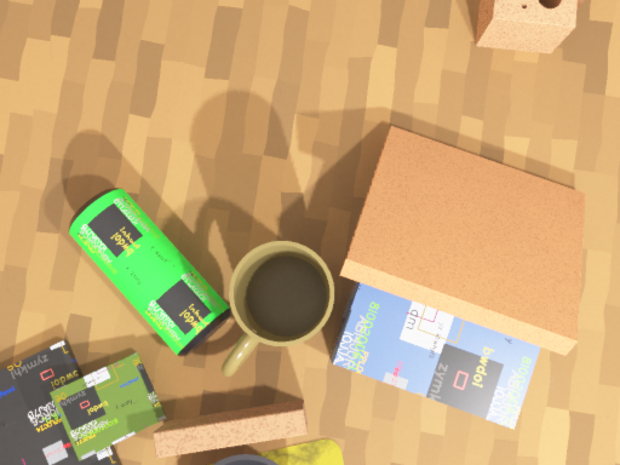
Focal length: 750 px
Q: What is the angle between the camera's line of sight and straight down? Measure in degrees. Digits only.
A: 6
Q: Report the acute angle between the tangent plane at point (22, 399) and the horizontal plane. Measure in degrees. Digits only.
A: 0
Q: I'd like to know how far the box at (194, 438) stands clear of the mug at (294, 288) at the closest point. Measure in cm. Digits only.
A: 3.1
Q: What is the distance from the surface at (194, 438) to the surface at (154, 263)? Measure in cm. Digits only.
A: 12.9
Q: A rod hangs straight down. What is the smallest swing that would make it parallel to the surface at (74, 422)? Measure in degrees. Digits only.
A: 77
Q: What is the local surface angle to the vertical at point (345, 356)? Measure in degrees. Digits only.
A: 90
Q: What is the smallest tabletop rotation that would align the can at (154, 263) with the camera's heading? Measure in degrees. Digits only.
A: 42
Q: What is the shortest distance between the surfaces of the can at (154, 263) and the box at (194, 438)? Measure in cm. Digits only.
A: 4.8
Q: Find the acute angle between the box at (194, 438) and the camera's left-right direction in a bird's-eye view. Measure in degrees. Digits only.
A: 9
